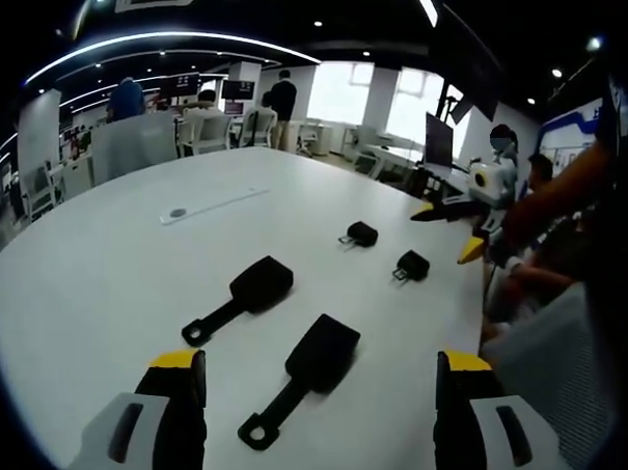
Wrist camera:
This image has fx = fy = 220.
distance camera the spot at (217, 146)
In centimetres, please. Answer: 220.5 cm.
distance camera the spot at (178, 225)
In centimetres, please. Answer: 38.0 cm.
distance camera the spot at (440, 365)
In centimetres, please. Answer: 8.3 cm.
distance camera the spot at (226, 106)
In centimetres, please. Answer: 321.1 cm.
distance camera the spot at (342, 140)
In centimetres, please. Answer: 488.7 cm.
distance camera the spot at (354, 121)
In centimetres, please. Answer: 459.2 cm.
